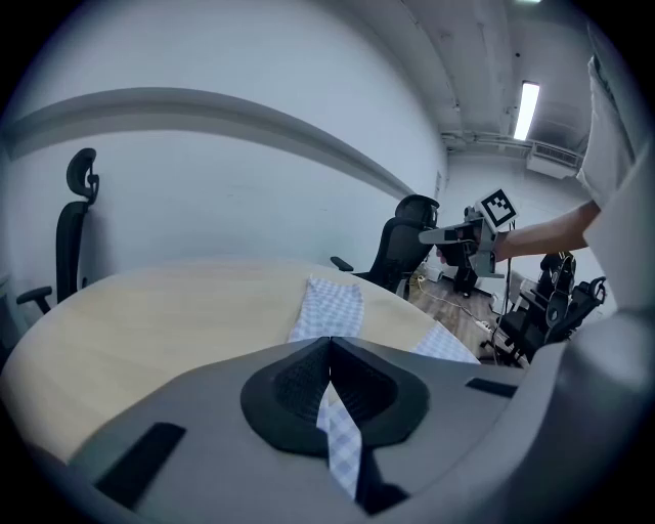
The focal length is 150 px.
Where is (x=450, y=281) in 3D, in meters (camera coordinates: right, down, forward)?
(2.872, 0.483, 3.091)

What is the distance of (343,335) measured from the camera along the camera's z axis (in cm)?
27.3

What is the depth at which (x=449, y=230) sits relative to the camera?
9.36 inches

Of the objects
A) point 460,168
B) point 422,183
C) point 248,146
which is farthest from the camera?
point 460,168

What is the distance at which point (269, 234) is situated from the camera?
95.8 centimetres

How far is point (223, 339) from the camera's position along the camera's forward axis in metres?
0.210

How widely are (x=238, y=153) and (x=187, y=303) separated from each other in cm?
82.5

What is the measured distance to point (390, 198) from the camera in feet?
5.766

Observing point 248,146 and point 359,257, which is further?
point 359,257

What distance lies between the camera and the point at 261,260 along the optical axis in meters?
0.587

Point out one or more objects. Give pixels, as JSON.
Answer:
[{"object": "long white ceiling tube", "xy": [527, 107]}]

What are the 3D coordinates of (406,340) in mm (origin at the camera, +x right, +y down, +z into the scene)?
(156, 158, 272)

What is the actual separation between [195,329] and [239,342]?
9.1 cm

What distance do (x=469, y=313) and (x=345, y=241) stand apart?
7.483ft

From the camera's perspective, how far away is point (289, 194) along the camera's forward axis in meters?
0.960

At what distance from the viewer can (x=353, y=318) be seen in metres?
0.326

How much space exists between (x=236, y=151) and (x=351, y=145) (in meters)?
0.794

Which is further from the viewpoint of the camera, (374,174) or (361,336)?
(374,174)
